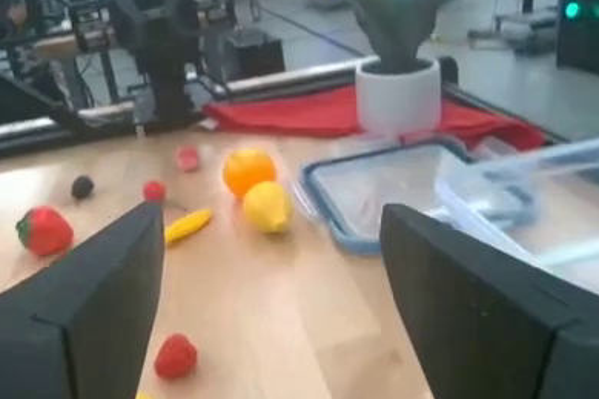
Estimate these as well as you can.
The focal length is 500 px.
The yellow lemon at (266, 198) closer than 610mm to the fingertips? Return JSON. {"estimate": true}
